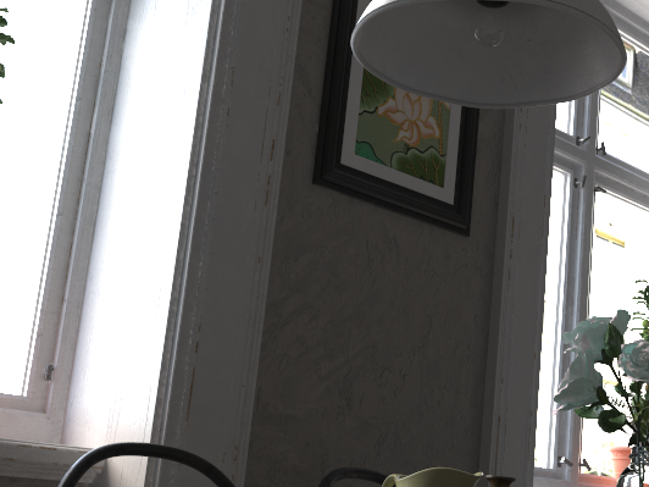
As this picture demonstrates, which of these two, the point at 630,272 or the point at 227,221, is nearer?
the point at 227,221

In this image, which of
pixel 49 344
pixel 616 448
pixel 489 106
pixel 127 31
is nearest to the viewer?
pixel 489 106

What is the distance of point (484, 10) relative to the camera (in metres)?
1.47

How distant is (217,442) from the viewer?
2204 millimetres

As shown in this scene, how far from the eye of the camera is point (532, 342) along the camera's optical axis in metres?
2.87

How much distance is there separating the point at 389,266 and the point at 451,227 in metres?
0.24

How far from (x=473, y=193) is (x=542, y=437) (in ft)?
21.6

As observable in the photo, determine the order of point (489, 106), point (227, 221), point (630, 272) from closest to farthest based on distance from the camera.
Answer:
point (489, 106)
point (227, 221)
point (630, 272)

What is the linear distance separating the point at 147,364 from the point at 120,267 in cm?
27

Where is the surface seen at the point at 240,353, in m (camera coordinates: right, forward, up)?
(-0.17, 2.26, -0.23)

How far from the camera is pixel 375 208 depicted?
2.59 m

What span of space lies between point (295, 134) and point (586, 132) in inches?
66.6

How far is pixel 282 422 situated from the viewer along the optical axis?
235cm

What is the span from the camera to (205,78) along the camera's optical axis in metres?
2.32

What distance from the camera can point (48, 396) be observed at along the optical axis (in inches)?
95.9

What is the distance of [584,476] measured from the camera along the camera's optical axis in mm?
3629

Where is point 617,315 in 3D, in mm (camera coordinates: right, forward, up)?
(415, 1499, -102)

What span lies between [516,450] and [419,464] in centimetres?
33

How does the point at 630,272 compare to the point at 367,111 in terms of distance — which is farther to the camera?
the point at 630,272

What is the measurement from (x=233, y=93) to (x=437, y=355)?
32.9 inches

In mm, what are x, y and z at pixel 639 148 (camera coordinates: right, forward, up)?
(3101, 10422, 941)

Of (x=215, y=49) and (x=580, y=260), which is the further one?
(x=580, y=260)

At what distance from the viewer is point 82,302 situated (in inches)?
97.9
